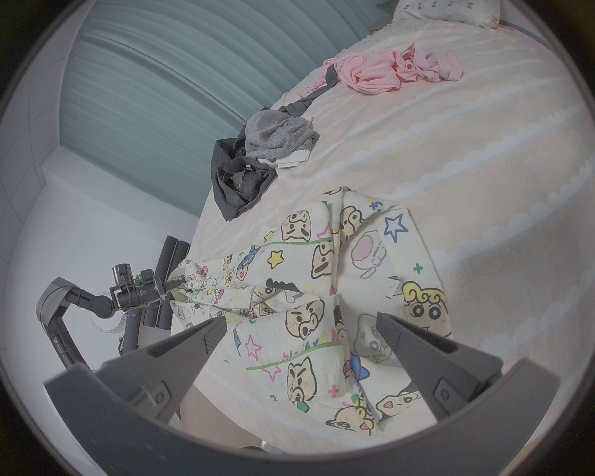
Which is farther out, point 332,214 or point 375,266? Point 332,214.
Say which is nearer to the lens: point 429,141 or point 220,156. Point 429,141.
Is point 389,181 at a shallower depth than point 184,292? Yes.
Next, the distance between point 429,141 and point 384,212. 4.3 inches.
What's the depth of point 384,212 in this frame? 5.9 inches.
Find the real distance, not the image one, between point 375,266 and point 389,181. 3.8 inches.
